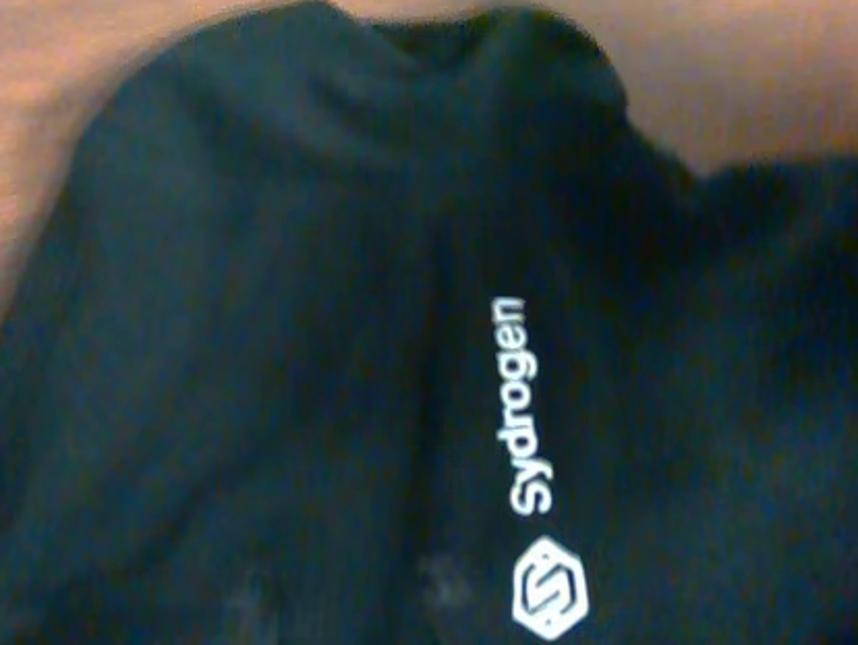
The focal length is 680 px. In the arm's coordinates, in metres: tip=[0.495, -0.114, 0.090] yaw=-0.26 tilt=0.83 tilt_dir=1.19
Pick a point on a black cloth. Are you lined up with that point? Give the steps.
Black cloth: pixel (479, 419)
Where the gripper would land, going straight down: (301, 595)
Error right in the image ≈ 0.049 m
Error up in the image ≈ 0.048 m
Image right, in the arm's axes = (cos(yaw), sin(yaw)) = (cos(-0.26), sin(-0.26)) = (0.966, -0.257)
Image up, in the arm's axes = (-sin(yaw), cos(yaw)) = (0.257, 0.966)
Move = error right × image right + error up × image up = 0.049 × (0.966, -0.257) + 0.048 × (0.257, 0.966) = (0.060, 0.034) m
New position = tip + move = (0.495, -0.114) + (0.060, 0.034) = (0.555, -0.080) m
Distance to move = √(0.060² + 0.034²) = 0.069 m
Lined up (within 0.02 m)? 0.069 ≥ 0.02, so no
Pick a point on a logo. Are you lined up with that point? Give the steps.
Logo: pixel (548, 567)
Where the gripper would land, going straight down: (301, 595)
Error right in the image ≈ 0.065 m
Error up in the image ≈ 0.008 m
Image right, in the arm's axes = (cos(yaw), sin(yaw)) = (cos(-0.26), sin(-0.26)) = (0.966, -0.257)
Image up, in the arm's axes = (-sin(yaw), cos(yaw)) = (0.257, 0.966)
Move = error right × image right + error up × image up = 0.065 × (0.966, -0.257) + 0.008 × (0.257, 0.966) = (0.065, -0.009) m
New position = tip + move = (0.495, -0.114) + (0.065, -0.009) = (0.560, -0.123) m
Distance to move = √(0.065² + (-0.009)²) = 0.066 m
Lined up (within 0.02 m)? 0.066 ≥ 0.02, so no
